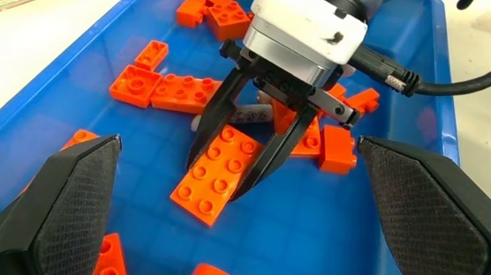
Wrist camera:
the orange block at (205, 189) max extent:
6.0 cm
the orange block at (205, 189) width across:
2.9 cm
